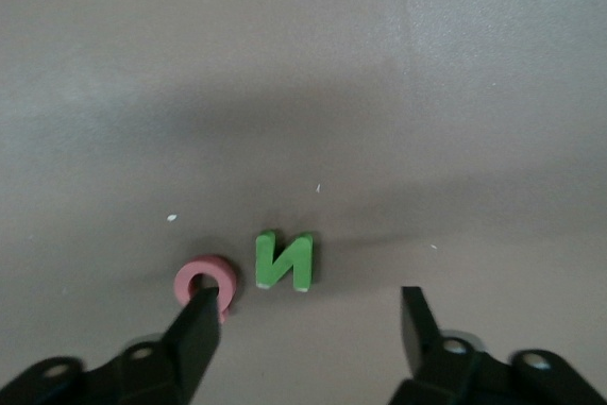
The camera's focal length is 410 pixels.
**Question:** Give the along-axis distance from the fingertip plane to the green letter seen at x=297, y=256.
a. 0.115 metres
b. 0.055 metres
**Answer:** b

